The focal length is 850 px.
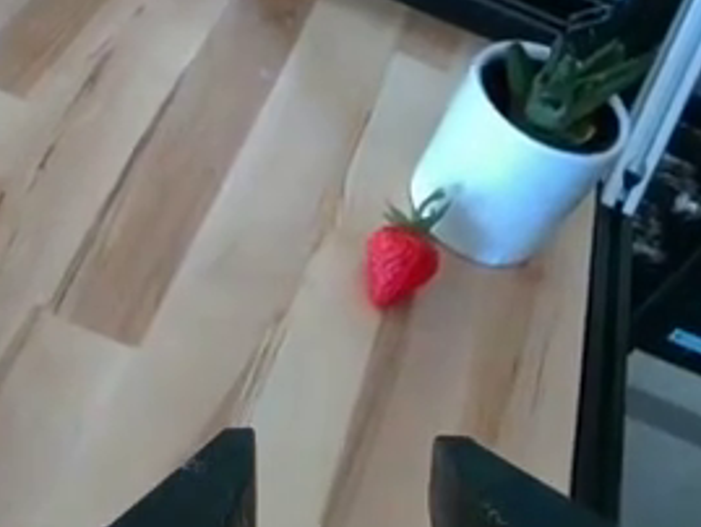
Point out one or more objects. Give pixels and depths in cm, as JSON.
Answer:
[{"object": "white cup", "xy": [514, 165], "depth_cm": 37.1}, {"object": "strawberry", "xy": [402, 262], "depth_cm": 36.7}]

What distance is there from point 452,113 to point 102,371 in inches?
7.65

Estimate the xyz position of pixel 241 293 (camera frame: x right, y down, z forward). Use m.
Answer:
(-0.047, 0.013, 0.355)

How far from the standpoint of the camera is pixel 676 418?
1.628 m

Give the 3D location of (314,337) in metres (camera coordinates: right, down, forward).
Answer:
(-0.016, 0.031, 0.353)

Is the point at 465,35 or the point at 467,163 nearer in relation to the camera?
the point at 467,163

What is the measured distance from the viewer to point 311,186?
410 millimetres

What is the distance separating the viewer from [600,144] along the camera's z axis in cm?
38.5

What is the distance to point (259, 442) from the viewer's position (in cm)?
31.4

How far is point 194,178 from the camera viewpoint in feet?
1.270

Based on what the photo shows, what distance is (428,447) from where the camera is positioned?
1.111 ft

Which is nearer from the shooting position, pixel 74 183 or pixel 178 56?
pixel 74 183

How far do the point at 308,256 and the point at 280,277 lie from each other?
0.020 metres

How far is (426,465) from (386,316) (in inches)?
2.80

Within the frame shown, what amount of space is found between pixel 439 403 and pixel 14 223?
0.191 meters

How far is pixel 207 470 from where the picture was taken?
8.8cm

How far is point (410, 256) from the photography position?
0.367m

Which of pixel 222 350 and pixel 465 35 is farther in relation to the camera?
pixel 465 35
